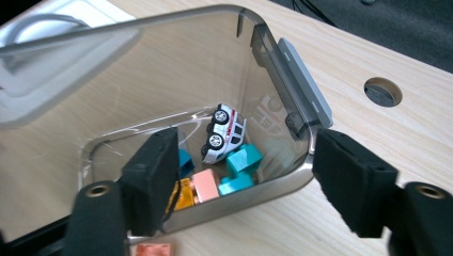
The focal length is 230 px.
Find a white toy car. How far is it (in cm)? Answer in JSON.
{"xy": [224, 131], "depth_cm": 23.8}
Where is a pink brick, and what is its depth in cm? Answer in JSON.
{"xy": [205, 185], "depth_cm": 22.0}
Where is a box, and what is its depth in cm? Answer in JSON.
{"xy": [278, 53], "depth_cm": 17.6}
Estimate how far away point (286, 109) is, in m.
0.17
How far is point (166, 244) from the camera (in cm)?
21.3
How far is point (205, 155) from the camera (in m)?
0.23
